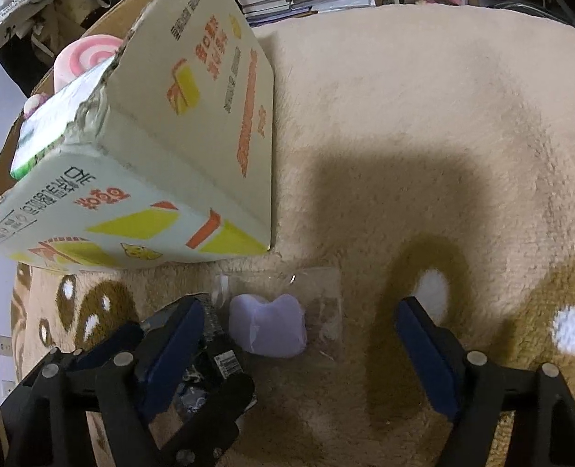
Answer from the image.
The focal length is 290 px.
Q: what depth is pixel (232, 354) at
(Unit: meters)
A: Approximately 0.112 meters.
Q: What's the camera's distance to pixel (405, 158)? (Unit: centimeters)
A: 13.4 centimeters, roughly.
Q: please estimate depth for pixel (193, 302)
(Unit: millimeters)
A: I'd say 107 millimeters.
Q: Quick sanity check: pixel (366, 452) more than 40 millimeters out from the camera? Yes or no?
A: yes
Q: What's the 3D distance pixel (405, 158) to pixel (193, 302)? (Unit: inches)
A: Around 4.8 inches.
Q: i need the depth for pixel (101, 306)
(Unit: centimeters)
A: I'd estimate 19.0 centimeters.
